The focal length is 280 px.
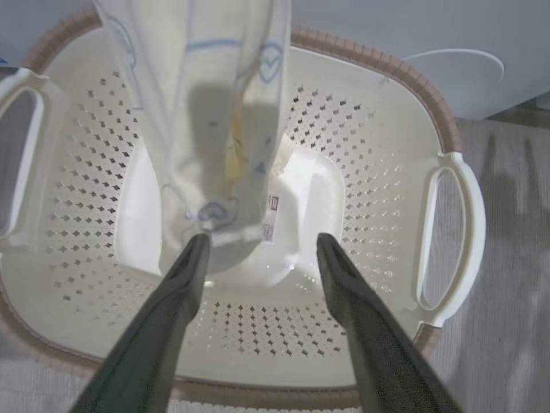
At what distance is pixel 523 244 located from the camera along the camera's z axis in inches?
14.44

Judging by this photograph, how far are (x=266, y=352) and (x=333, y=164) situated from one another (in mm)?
182

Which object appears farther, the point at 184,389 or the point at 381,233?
the point at 381,233

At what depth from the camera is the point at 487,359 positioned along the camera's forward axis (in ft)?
1.155

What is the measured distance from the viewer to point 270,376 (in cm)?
17.7

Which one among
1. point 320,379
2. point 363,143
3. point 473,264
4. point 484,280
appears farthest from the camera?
point 484,280

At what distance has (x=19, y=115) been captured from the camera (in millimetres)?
299

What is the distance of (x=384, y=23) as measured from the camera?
0.596 feet

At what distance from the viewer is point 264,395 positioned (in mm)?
164

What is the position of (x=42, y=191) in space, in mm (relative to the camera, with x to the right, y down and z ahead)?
(-190, -12, 217)

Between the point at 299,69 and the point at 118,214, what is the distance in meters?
0.235

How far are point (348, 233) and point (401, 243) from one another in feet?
0.230

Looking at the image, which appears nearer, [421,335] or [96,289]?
[421,335]

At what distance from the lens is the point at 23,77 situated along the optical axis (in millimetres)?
174

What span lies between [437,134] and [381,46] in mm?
87

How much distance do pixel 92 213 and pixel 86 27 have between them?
17.5 centimetres

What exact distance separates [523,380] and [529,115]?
354 mm

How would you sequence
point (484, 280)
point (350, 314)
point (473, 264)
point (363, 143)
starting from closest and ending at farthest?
point (350, 314) → point (473, 264) → point (363, 143) → point (484, 280)

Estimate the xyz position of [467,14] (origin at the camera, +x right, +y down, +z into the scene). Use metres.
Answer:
(0.119, -0.119, 0.168)

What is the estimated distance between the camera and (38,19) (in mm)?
192

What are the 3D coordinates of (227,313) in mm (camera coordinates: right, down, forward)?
(-43, 97, 253)

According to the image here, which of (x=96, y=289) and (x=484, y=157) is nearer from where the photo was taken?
(x=96, y=289)

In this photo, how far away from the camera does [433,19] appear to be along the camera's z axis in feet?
0.574
